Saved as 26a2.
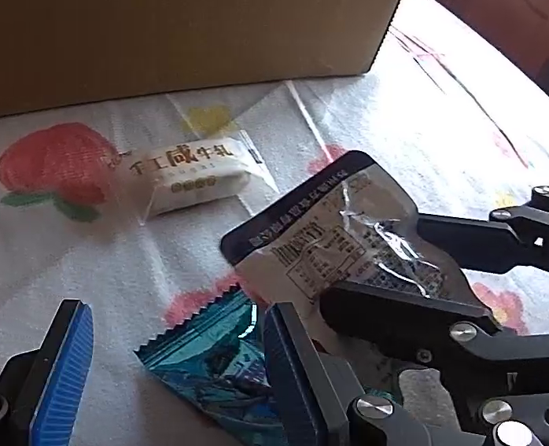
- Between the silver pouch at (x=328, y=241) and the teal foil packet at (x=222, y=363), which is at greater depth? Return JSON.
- {"value": "silver pouch"}
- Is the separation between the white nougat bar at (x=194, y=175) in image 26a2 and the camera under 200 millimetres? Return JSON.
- {"value": true}
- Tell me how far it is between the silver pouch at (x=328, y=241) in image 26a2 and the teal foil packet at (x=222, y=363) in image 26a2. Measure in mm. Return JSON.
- {"value_mm": 51}
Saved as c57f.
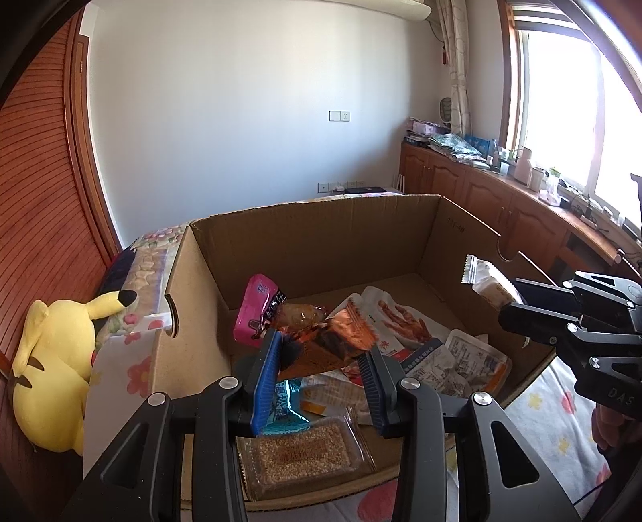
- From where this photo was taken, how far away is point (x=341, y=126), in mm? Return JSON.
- {"value_mm": 1506}
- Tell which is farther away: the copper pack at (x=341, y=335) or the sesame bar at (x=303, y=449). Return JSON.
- {"value": "sesame bar"}
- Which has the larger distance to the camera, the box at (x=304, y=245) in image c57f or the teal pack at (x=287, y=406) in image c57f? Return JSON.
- {"value": "box"}
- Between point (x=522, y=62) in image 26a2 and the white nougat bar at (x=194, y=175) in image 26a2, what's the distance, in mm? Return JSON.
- {"value_mm": 1204}
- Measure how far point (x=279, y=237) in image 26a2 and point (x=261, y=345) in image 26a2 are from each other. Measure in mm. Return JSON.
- {"value_mm": 38}
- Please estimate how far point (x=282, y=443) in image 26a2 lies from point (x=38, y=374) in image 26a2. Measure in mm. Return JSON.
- {"value_mm": 64}
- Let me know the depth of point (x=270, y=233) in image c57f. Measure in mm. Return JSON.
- {"value_mm": 230}
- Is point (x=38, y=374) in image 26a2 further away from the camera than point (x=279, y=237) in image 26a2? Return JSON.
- {"value": false}
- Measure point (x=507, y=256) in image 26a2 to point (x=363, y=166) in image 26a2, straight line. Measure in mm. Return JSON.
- {"value_mm": 59}
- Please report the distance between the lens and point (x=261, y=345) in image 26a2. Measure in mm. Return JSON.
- {"value_mm": 128}
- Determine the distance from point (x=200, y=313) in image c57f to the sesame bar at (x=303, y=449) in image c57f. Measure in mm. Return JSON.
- {"value_mm": 129}
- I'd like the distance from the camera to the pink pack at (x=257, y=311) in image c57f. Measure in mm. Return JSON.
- {"value_mm": 216}
